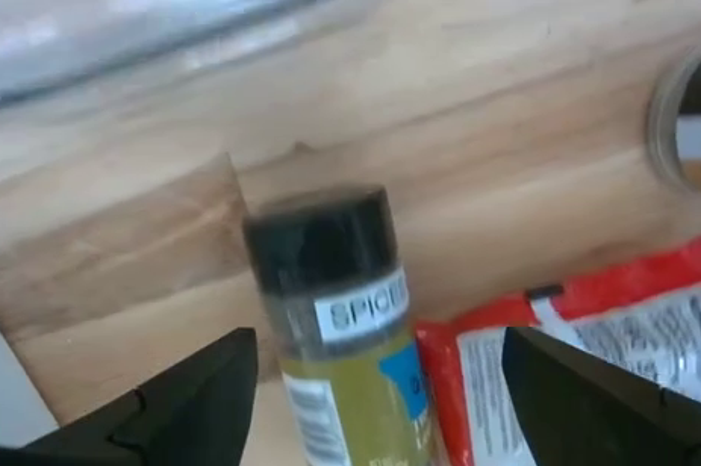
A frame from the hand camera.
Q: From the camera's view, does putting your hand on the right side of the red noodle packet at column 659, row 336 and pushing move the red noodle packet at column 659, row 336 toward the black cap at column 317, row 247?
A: yes
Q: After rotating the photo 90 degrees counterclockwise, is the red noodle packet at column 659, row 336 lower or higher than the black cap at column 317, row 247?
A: higher
